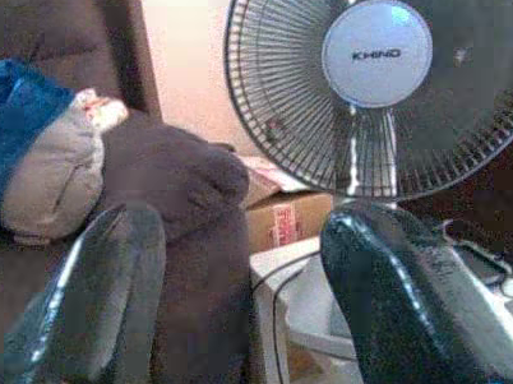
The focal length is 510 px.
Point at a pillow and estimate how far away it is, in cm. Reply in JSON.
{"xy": [56, 183], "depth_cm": 87.1}
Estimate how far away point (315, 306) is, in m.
0.750
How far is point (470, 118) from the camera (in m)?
0.563
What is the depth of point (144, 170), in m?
0.883
